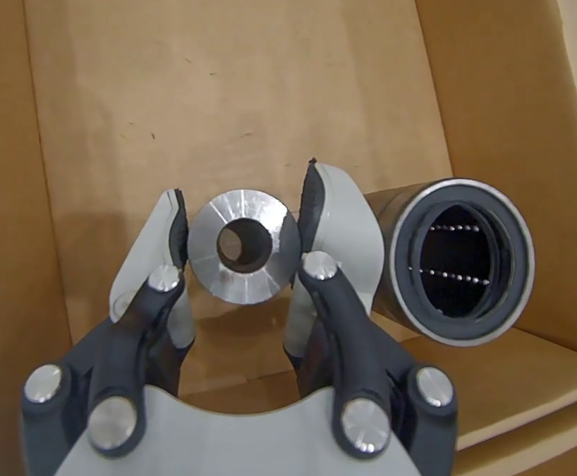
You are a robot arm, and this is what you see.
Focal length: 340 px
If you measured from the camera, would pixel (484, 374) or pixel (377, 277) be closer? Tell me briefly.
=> Pixel (377, 277) is nearer.
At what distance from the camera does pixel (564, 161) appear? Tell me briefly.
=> Roughly 13.5cm.
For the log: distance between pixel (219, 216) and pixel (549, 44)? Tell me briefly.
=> Looks like 14.4cm.
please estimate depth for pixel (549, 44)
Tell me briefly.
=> I'd say 12.6cm.
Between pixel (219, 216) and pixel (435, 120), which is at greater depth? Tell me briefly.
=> The farther one is pixel (435, 120).
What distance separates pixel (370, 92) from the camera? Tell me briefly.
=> 17.2cm or so.
